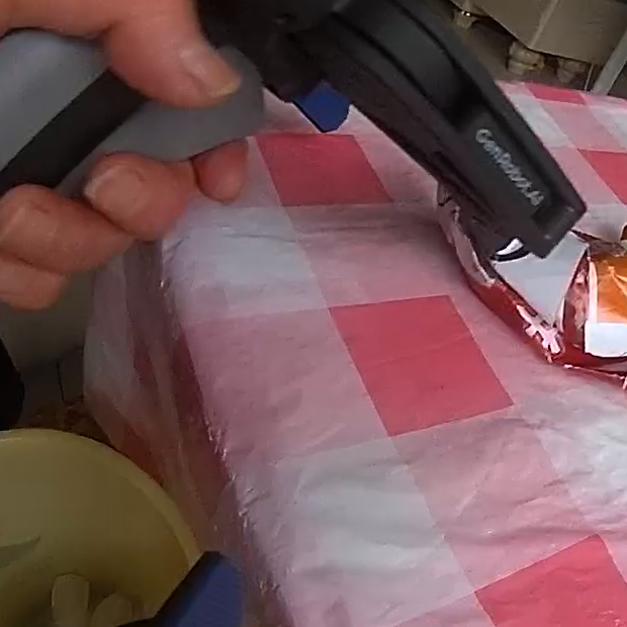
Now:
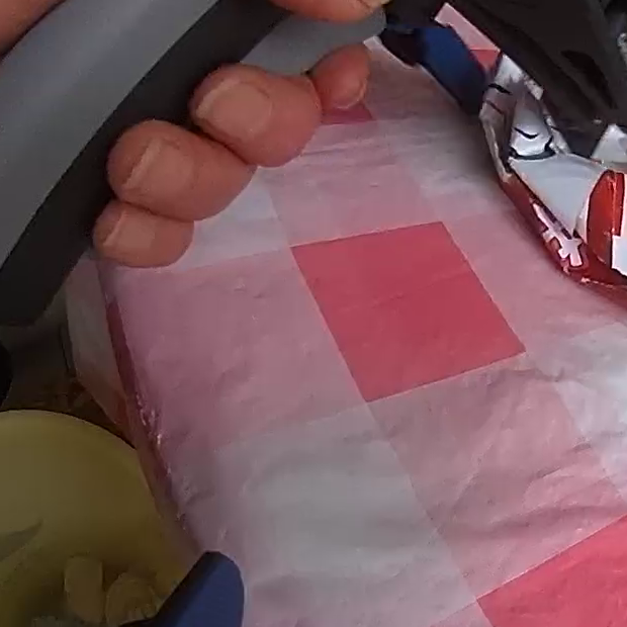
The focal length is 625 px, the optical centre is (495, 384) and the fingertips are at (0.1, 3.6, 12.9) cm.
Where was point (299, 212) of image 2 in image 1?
[333, 279]
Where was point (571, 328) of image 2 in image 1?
[551, 387]
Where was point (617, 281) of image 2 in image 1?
[589, 360]
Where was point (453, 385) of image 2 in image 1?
[457, 427]
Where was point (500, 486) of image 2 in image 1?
[492, 507]
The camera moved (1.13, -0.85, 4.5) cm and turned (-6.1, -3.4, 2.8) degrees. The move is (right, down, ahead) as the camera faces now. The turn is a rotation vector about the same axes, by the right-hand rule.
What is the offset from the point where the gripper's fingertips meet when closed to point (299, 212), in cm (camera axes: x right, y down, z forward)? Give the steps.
In image 1: (333, 279)
Lens distortion: too large to triangulate
Depth by eye ≈ 18.7 cm
Right of the camera ≈ -6.2 cm
Down from the camera ≈ -5.5 cm
Offset = (right, down, depth) - fingertips = (-6.2, -5.5, 18.7) - (0.1, 3.6, 12.9) = (-6.3, -9.1, 5.8) cm
Between the fingers? no
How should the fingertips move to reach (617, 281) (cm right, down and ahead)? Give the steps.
In image 1: (589, 360)
Lens distortion: small
Without the rotation = (589, 360) rotated by (6.1, 3.4, -2.8) degrees = (626, 287)
Parallax in x = 626 - 617 = 9 px, too small to triangulate
Depth by eye ≈ 20.9 cm
Right of the camera = (x - centre x) * depth / focal length = (617 - 495) * 20.9 / 625 = 4.1 cm
Down from the camera = (y - centre y) * depth / focal length = (281 - 384) * 20.9 / 625 = -3.4 cm
Offset = (right, down, depth) - fingertips = (4.1, -3.4, 20.9) - (0.1, 3.6, 12.9) = (4.0, -7.0, 8.0) cm
Between the fingers? no
